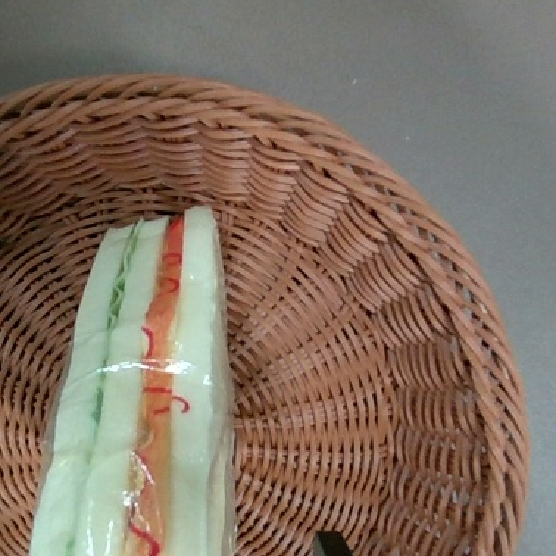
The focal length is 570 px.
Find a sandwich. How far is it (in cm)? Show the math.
Position in the image: (140, 443)
Opposite edges: (50, 424), (232, 448)
Size in pixels = sqrt((232 - 50)**2 + (448 - 424)**2) = 184 px
Real size ~ 5.7 cm
Distance from the camera = focal length * real size / size in pixels = 570 * 5.7 / 184 = 17.7 cm
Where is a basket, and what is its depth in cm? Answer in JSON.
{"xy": [372, 325], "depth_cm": 24.3}
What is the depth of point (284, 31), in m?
0.244
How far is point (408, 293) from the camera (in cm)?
21.6
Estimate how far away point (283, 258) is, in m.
0.244
